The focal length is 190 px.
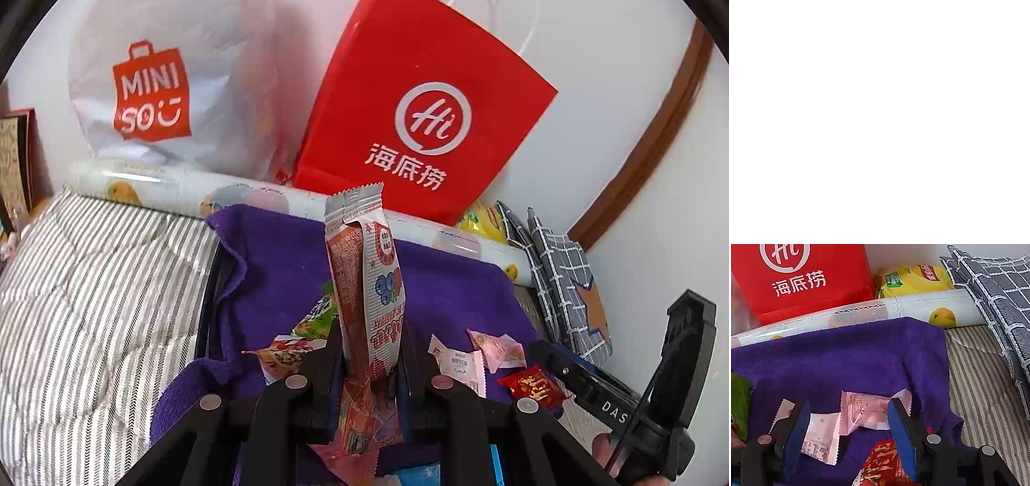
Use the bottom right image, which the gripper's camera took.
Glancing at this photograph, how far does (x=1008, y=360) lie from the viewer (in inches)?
7.47

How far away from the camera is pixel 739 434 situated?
0.17m

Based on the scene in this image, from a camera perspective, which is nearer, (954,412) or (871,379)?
(954,412)

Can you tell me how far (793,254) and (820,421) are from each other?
0.755 feet

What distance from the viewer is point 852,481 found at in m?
0.15

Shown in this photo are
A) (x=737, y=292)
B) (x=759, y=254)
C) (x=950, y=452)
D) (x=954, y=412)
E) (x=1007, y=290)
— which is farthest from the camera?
(x=737, y=292)

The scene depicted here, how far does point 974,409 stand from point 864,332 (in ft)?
0.54

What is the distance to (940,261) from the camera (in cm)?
34.7

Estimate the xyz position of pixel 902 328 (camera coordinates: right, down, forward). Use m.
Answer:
(0.028, -0.045, 0.240)

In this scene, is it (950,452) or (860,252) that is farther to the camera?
(860,252)

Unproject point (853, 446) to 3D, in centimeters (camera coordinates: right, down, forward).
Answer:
(-2.3, 7.6, 16.7)

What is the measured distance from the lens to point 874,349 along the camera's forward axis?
24.8 centimetres

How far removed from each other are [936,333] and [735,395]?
0.26 metres

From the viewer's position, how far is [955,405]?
0.630ft

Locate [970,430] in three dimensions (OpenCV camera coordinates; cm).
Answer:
(9.1, 6.5, 17.0)

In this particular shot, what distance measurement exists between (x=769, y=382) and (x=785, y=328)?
8.3cm

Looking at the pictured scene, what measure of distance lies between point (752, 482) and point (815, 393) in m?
0.18

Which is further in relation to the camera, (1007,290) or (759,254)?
(1007,290)

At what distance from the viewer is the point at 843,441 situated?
0.17 metres

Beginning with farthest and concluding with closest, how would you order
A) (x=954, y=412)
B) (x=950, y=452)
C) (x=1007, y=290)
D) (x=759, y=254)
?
(x=1007, y=290) → (x=759, y=254) → (x=954, y=412) → (x=950, y=452)

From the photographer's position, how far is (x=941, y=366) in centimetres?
20.4

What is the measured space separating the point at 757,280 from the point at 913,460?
328 mm

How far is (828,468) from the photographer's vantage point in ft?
0.51
